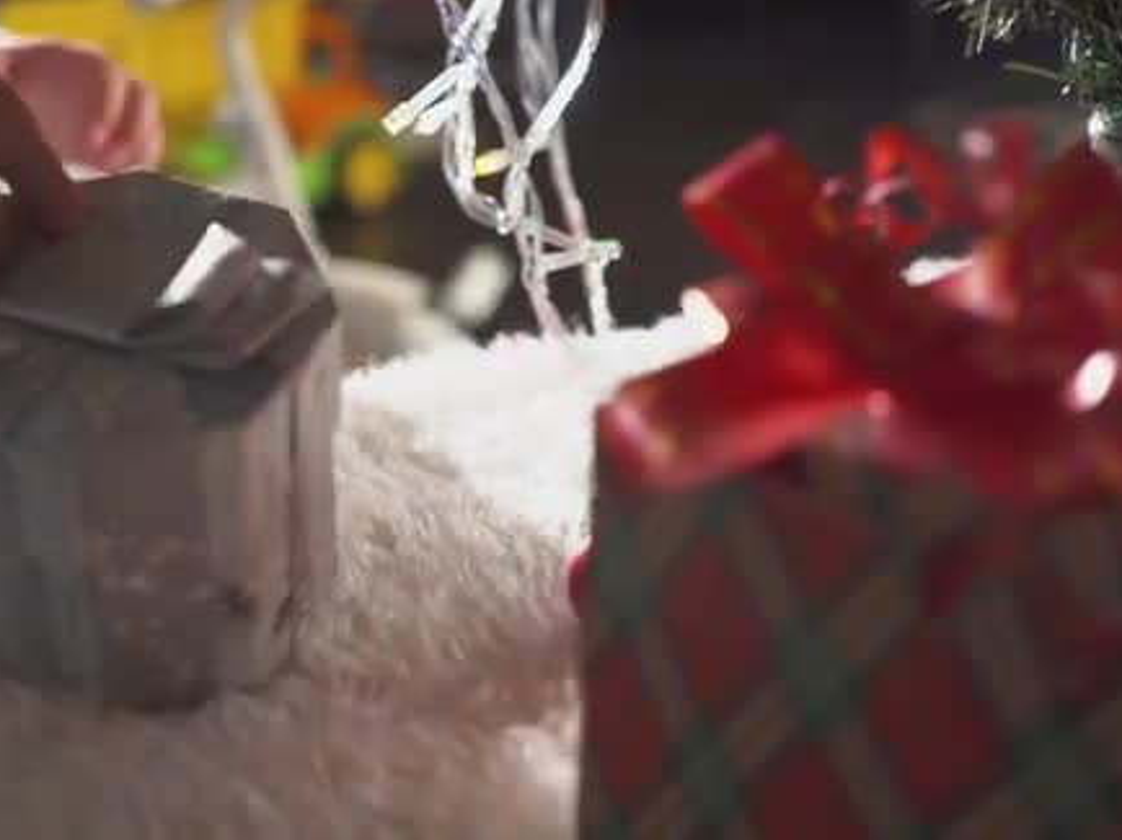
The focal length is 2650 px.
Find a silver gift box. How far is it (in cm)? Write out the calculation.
Pixel: (127, 448)
Edge pixels: (71, 691), (190, 189)
Size in pixels = sqrt((190 - 71)**2 + (691 - 189)**2) = 516 px
True size ~ 12.8 cm
Distance = focal length * true size / size in pixels = 2650 * 12.8 / 516 = 65.7 cm
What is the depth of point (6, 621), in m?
0.689
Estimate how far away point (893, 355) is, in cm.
54.8
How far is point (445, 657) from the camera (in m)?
0.717
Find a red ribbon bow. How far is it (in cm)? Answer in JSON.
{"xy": [903, 339], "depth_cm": 54.9}
